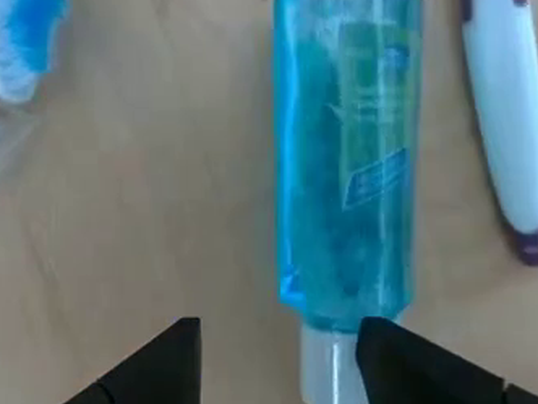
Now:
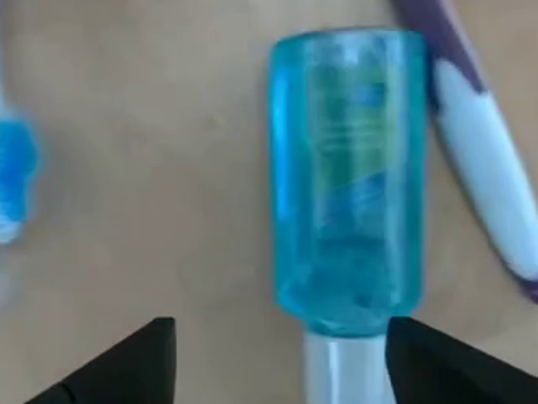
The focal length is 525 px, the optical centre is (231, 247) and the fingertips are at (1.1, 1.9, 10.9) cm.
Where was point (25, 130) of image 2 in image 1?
out of view
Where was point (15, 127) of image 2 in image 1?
out of view
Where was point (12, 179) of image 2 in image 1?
[35, 21]
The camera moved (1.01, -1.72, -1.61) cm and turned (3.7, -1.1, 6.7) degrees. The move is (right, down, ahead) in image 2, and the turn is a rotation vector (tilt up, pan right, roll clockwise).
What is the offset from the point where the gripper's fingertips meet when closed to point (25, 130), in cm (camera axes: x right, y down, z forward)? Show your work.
Match in image 1: out of view, so can't triangulate
Depth ≈ 12.2 cm
Right of the camera = (x - centre x) * depth / focal length = (25 - 231) * 12.2 / 525 = -4.8 cm
Down from the camera = (y - centre y) * depth / focal length = (130 - 247) * 12.2 / 525 = -2.7 cm
Offset = (right, down, depth) - fingertips = (-4.8, -2.7, 12.2) - (1.1, 1.9, 10.9) = (-5.9, -4.6, 1.3) cm
Would the fingertips close on that exact spot? no
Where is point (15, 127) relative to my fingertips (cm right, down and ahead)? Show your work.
Match in image 1: out of view, so can't triangulate
Depth ≈ 12.1 cm
Right of the camera = (x - centre x) * depth / focal length = (15 - 231) * 12.1 / 525 = -5.0 cm
Down from the camera = (y - centre y) * depth / focal length = (127 - 247) * 12.1 / 525 = -2.8 cm
Offset = (right, down, depth) - fingertips = (-5.0, -2.8, 12.1) - (1.1, 1.9, 10.9) = (-6.1, -4.7, 1.2) cm
Would the fingertips close on that exact spot? no
